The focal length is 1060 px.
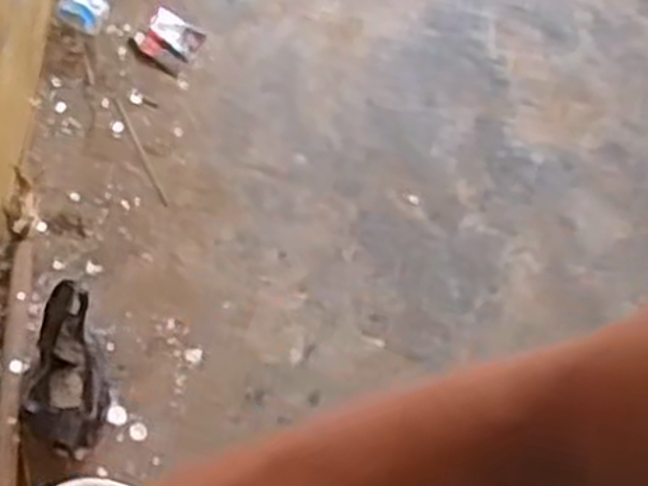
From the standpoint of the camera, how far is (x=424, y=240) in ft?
4.977

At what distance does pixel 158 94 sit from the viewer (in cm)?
149.5

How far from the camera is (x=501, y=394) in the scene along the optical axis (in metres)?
0.358

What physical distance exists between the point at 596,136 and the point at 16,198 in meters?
0.825

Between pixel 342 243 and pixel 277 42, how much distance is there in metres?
0.312

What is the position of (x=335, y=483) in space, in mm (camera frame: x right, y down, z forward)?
(2, 79, 362)

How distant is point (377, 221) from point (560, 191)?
0.262 meters

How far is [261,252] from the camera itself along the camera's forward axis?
1.471 m

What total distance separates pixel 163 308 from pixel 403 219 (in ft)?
1.175

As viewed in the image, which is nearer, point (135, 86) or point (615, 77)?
point (135, 86)

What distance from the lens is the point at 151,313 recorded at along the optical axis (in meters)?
1.389

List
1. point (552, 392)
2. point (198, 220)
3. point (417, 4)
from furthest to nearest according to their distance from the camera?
point (417, 4)
point (198, 220)
point (552, 392)

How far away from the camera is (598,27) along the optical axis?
1684mm

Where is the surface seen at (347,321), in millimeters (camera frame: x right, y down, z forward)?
(27, 104, 1462)

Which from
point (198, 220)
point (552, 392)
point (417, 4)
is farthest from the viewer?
point (417, 4)

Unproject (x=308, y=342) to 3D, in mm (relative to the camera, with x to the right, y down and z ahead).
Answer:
(-24, 130, 1431)

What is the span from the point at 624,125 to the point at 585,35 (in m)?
0.153

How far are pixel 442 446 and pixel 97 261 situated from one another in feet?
3.569

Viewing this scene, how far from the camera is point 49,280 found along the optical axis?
4.452ft

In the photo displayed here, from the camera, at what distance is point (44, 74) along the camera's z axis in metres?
1.459

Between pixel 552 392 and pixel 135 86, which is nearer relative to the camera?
pixel 552 392

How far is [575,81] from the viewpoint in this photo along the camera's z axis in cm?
163.8
